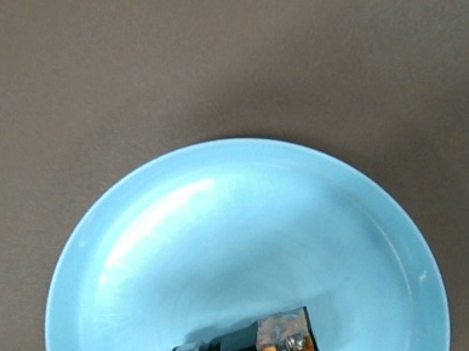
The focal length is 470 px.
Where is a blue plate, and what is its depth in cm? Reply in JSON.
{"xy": [227, 234], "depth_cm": 22.1}
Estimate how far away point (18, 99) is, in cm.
22.1
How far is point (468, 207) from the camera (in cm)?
22.3
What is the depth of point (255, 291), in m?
0.227
